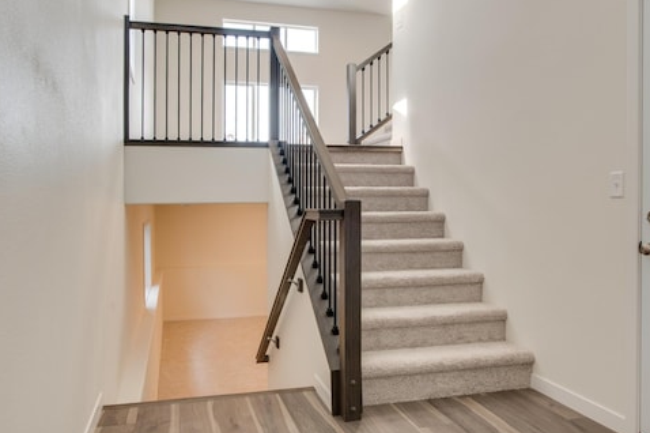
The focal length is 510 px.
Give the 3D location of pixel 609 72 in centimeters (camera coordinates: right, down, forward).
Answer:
(135, -68, 239)

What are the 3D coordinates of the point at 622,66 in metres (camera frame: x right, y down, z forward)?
(1.37, -0.69, 2.33)

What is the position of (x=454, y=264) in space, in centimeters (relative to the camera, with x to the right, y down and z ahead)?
(95, 35, 374)

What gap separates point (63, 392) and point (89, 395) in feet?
1.93

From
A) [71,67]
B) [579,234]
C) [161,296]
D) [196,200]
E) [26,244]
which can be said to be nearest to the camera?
[26,244]

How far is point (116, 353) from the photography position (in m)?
3.56

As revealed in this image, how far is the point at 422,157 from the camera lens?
4438mm

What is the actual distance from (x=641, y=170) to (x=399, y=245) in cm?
168

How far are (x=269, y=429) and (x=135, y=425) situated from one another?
0.67 meters

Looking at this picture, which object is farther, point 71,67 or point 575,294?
point 575,294

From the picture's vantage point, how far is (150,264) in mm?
7557

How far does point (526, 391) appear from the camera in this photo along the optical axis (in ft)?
9.41

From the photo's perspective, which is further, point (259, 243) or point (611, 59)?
point (259, 243)

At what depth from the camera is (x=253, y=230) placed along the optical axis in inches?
385

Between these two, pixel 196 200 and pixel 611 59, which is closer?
pixel 611 59

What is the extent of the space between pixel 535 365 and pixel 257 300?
7.23m

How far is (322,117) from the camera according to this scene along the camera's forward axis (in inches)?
370

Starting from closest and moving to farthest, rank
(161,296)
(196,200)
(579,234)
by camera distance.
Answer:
(579,234)
(196,200)
(161,296)

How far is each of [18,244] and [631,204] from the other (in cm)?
238

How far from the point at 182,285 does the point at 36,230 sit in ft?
26.4

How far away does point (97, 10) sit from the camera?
2891mm

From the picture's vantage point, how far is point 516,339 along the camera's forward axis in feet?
10.2

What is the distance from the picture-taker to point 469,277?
343 centimetres
